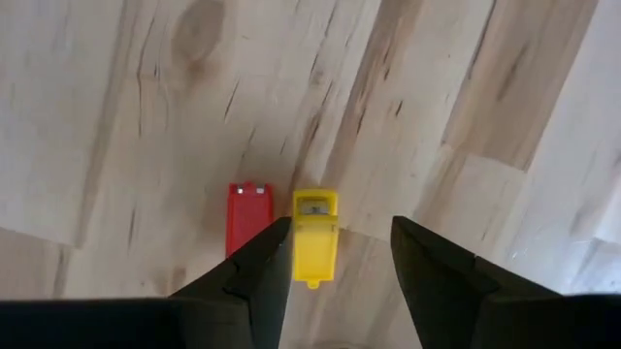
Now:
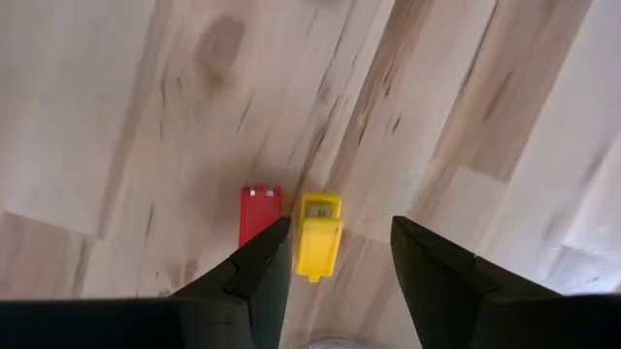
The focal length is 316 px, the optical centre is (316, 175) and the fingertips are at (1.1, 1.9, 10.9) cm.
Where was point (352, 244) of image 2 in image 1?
[354, 244]
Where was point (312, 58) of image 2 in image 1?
[302, 38]
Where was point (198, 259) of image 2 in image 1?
[186, 266]
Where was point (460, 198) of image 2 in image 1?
[473, 188]
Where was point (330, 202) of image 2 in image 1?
[325, 198]
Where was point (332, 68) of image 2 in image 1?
[324, 48]
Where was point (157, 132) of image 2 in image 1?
[135, 128]
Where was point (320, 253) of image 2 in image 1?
[318, 255]
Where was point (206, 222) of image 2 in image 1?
[192, 225]
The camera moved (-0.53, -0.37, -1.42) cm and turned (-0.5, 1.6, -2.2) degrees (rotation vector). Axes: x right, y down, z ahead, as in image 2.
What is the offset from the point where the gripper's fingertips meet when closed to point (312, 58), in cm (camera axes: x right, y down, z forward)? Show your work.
Same point in image 1: (302, 38)
Lens distortion: small
Without the rotation = (302, 38) rotated by (0.5, -1.6, 2.2) degrees = (298, 34)
Parallax in y = 34 - 58 = -24 px
Pixels from centre = 34 - 175 = -141 px
Depth = (focal length · move down - pixels from centre · move ahead) / parallax = (316 · (-0.37) - (-141) · (-1.42)) / (-24) = (-116.92 - 200.22) / (-24) = -317.14 / (-24) = 13.2 cm
Right of the camera = (x - centre x) · depth / focal length = (312 - 316) · 13.2 / 316 = -0.2 cm
Down from the camera = (y - centre y) · depth / focal length = (58 - 175) · 13.2 / 316 = -4.9 cm
From the fingertips = (right, down, depth) - fingertips = (-0.2, -4.9, 13.2) - (1.1, 1.9, 10.9) = (-1.3, -6.8, 2.3) cm
Between the fingers? no
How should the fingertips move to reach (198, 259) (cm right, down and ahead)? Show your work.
Same point in image 1: (186, 266)
Lens distortion: small
Without the rotation = (186, 266) rotated by (0.5, -1.6, 2.2) degrees = (172, 259)
Parallax in x = 172 - 198 = -26 px
Pixels from centre = 172 - 316 = -144 px
Depth = (focal length · move right - pixels from centre · move ahead) / parallax = (316 · (-0.53) - (-144) · (-1.42)) / (-26) = (-167.48 - 204.48) / (-26) = -371.96 / (-26) = 14.3 cm
Right of the camera = (x - centre x) · depth / focal length = (198 - 316) · 14.3 / 316 = -5.3 cm
Down from the camera = (y - centre y) · depth / focal length = (259 - 175) · 14.3 / 316 = 3.8 cm
From the fingertips = (right, down, depth) - fingertips = (-5.3, 3.8, 14.3) - (1.1, 1.9, 10.9) = (-6.4, 1.9, 3.4) cm
Between the fingers? no
